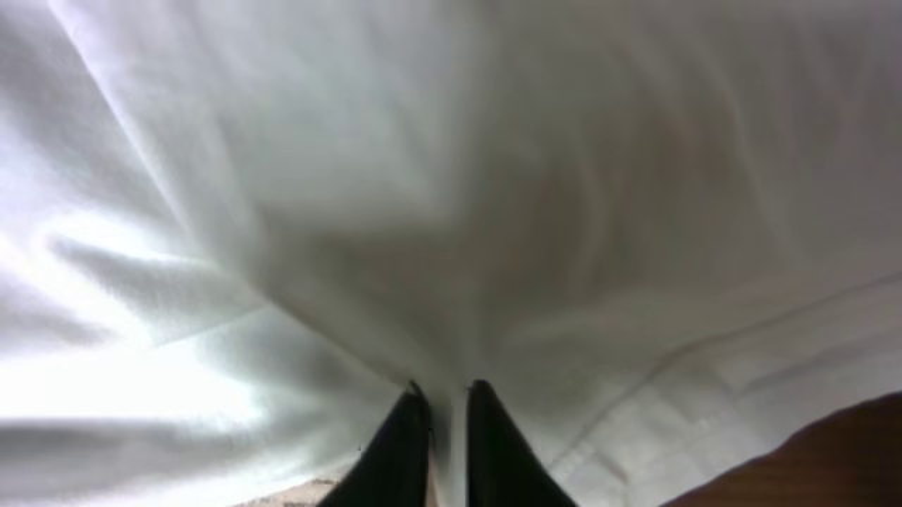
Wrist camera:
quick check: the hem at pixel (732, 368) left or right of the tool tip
Right, judging by the image.
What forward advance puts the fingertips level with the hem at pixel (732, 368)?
Approximately 0.8 in.
